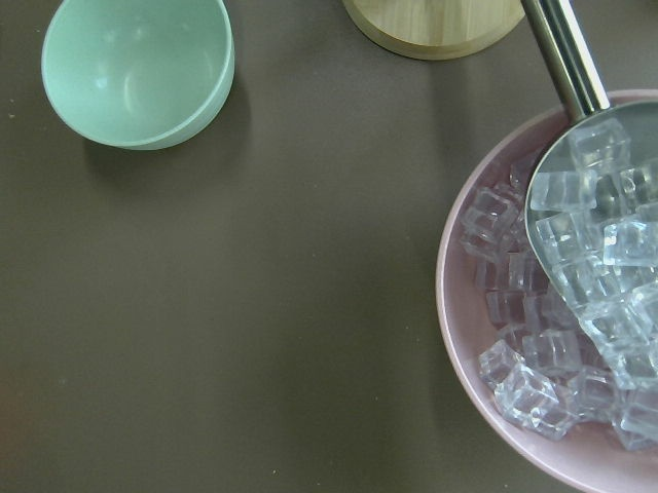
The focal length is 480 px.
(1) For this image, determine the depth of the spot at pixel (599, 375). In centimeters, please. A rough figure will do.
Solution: ~26 centimeters
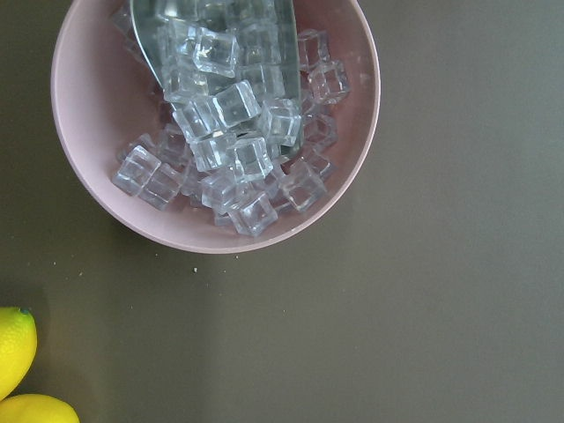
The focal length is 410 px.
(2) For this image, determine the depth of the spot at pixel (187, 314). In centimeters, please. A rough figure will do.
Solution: ~36 centimeters
